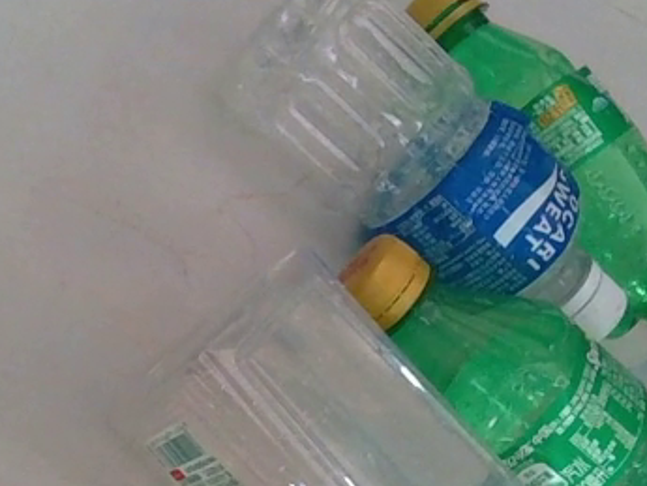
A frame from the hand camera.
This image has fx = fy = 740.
[request] What depth would a depth sensor at the camera report for the yellow cap near (387, 282) in centimetres?
[reply] Around 21.8 centimeters
[request] Is point (338, 10) nearer than 50 centimeters to the camera or not? Yes or no?
[reply] Yes
[request] Work out which of point (578, 396) and point (287, 179) is closer to the camera.
[reply] Point (578, 396)
[request] What depth would a depth sensor at the camera report for point (494, 220) in centimetres?
[reply] Around 24.2 centimeters
[request] How far apart are point (287, 179) and the yellow cap near (387, 282) in real space, point to point in centimetres?
[reply] Around 7.2 centimeters
[request] Does point (580, 171) sit beyond the 50 centimeters mark from the camera? Yes or no?
[reply] No
[request] Compute the depth of point (96, 186) in camera coordinates. Report lengths in centimetres.
[reply] Around 22.6 centimeters
